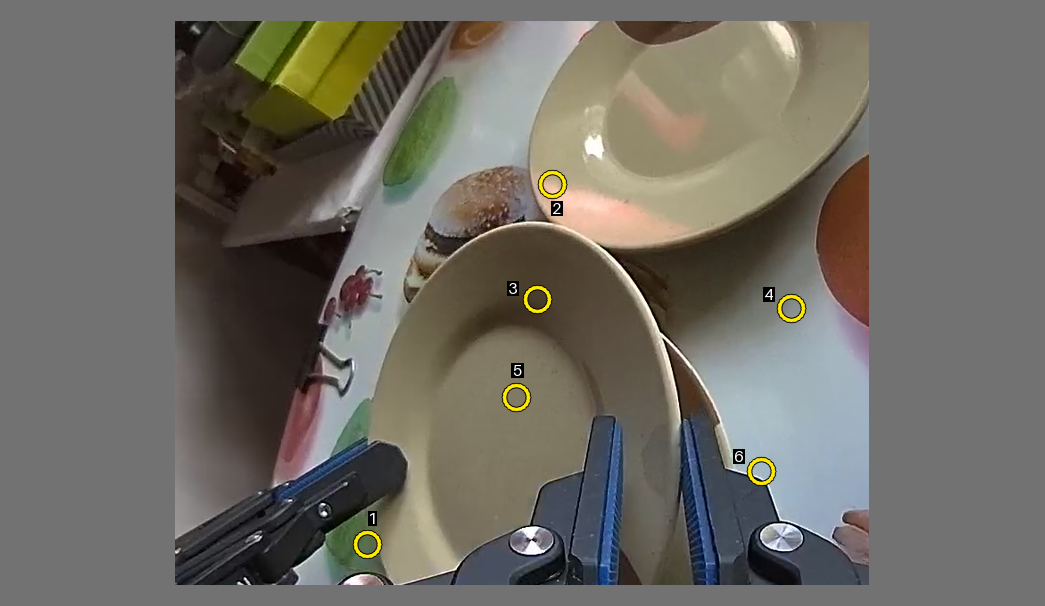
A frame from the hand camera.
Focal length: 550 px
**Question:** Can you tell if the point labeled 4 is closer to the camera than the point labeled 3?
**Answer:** yes

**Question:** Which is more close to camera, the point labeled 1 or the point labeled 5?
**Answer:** the point labeled 5

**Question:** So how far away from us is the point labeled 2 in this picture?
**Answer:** 208mm

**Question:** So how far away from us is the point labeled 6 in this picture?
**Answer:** 128mm

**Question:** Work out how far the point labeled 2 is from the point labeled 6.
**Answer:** 130mm

